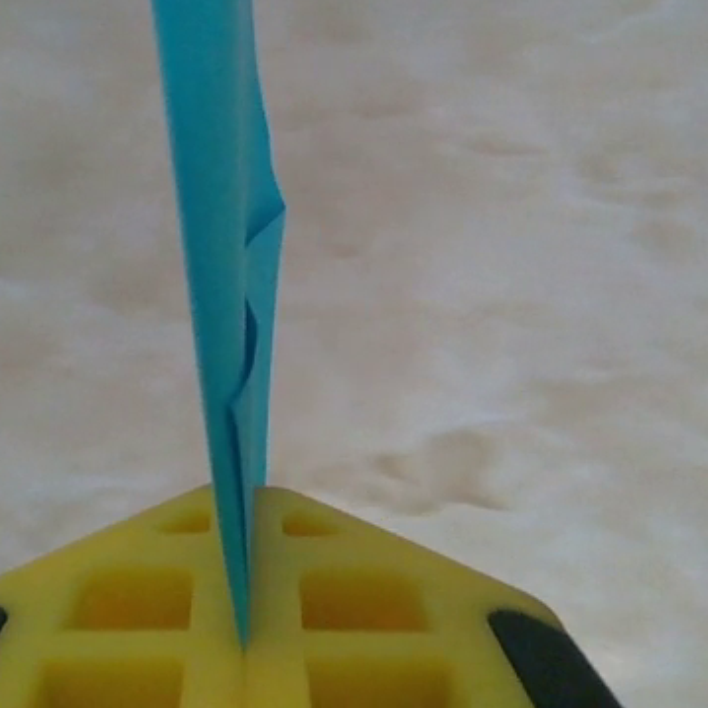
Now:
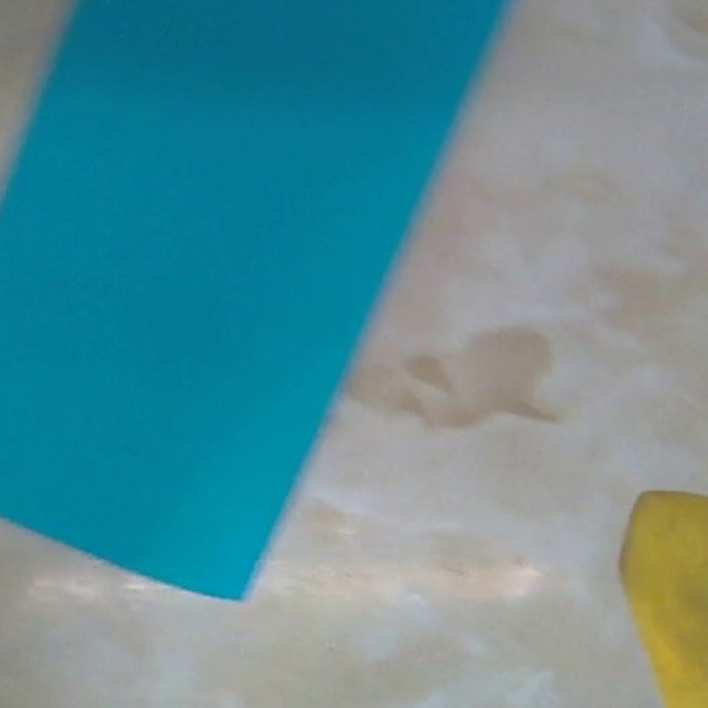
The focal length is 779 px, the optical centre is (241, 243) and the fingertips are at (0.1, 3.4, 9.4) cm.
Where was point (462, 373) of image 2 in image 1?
[420, 469]
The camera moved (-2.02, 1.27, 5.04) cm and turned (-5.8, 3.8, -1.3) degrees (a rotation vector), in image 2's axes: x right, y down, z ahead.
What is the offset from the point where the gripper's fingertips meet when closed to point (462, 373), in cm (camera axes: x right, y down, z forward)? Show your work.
In image 1: (420, 469)
Lens distortion: small
Corrected for the turn = (420, 469) rotated by (5.8, -3.8, 1.3) degrees = (359, 387)
Parallax in x = 359 - 462 = -103 px
Pixels from centre = 359 - 241 = 118 px
Depth = (focal length × move right - pixels from centre × move ahead) / parallax = (779 × (-2.02) - 118 × 5.04) / (-103) = (-1573.58 - 594.72) / (-103) = -2168.3 / (-103) = 21.1 cm
Right of the camera = (x - centre x) × depth / focal length = (462 - 241) × 21.1 / 779 = 6.0 cm
Down from the camera = (y - centre y) × depth / focal length = (373 - 243) × 21.1 / 779 = 3.5 cm
Offset = (right, down, depth) - fingertips = (6.0, 3.5, 21.1) - (0.1, 3.4, 9.4) = (5.9, 0.1, 11.7) cm
Between the fingers? no
